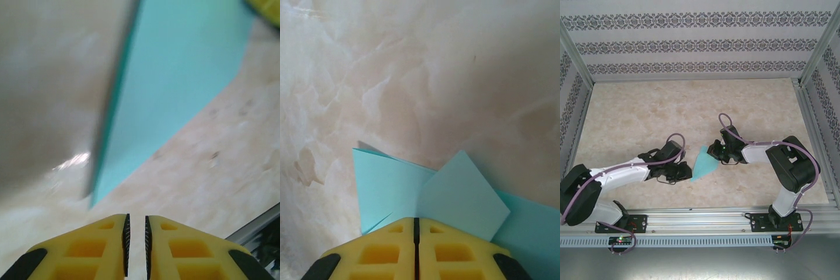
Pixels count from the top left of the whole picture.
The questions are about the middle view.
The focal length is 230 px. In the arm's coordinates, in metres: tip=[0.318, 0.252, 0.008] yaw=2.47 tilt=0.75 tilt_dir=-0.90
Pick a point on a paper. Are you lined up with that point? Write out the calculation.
Paper: pixel (388, 186)
Where the gripper would land if lowered vertically: (421, 227)
Offset right in the picture ≈ -0.018 m
Offset up in the picture ≈ 0.013 m
Picture right, in the arm's axes = (cos(yaw), sin(yaw)) = (cos(2.47), sin(2.47)) = (-0.783, 0.622)
Picture up, in the arm's axes = (-sin(yaw), cos(yaw)) = (-0.622, -0.783)
Move = offset right × picture right + offset up × picture up = -0.018 × (-0.783, 0.622) + 0.013 × (-0.622, -0.783) = (0.006, -0.021) m
Goal = tip + move = (0.318, 0.252) + (0.006, -0.021) = (0.324, 0.231) m
Distance to move = √(0.006² + (-0.021)²) = 0.022 m
Lined up (within 0.02 m)? 0.022 ≥ 0.02, so no
